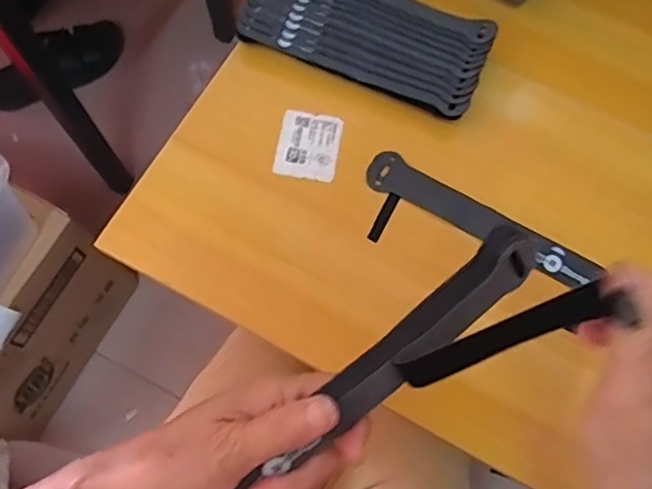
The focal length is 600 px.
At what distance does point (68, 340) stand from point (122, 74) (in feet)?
1.700

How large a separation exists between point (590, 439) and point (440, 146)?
0.939 feet

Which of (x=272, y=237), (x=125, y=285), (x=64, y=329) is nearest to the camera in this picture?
(x=272, y=237)

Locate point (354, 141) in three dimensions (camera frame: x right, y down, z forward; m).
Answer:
(0.023, -0.085, 0.488)

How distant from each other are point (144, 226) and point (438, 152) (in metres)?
0.240

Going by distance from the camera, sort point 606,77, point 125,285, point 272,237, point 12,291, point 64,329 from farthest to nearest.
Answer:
point 125,285
point 64,329
point 12,291
point 606,77
point 272,237

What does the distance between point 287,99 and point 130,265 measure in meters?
0.185

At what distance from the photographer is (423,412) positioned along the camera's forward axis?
477 mm

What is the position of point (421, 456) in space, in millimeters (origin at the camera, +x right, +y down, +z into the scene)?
(76, 168, 472)

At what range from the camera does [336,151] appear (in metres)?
0.488

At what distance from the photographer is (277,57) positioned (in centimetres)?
50.5

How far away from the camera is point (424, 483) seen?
1.533 ft

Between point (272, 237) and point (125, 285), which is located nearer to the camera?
point (272, 237)

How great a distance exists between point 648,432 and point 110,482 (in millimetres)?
226

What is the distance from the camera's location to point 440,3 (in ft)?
1.782

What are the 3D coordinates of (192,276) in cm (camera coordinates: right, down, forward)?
(-10.3, 2.5, 46.0)

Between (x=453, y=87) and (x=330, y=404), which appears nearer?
(x=330, y=404)

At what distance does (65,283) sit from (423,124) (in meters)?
0.514

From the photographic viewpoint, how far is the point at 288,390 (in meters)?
0.283

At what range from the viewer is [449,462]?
0.466 m

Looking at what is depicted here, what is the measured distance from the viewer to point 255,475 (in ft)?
0.906

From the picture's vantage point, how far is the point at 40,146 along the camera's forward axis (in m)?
1.056

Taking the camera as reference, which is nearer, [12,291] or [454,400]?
[454,400]
